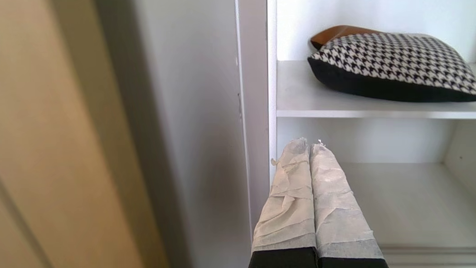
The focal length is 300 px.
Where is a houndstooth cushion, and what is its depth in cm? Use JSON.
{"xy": [395, 66], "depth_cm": 69.1}
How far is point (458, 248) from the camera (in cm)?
91.1
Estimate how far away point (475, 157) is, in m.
1.082
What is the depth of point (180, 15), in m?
0.474
